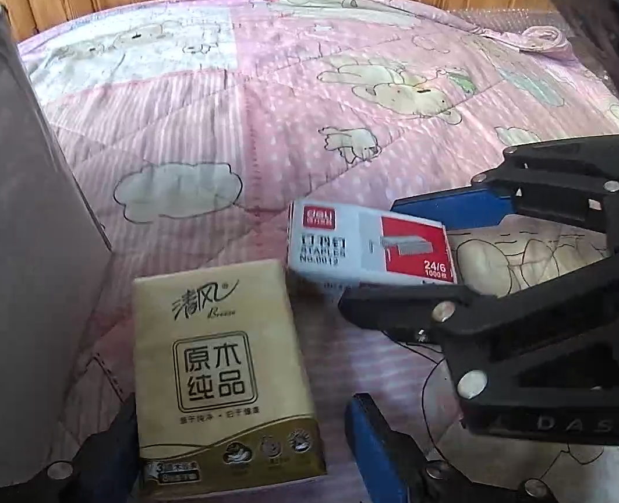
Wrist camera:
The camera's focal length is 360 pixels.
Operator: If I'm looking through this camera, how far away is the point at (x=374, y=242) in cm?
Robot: approx. 12.3 cm
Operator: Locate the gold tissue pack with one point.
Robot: (x=226, y=377)
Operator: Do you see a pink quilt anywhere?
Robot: yes
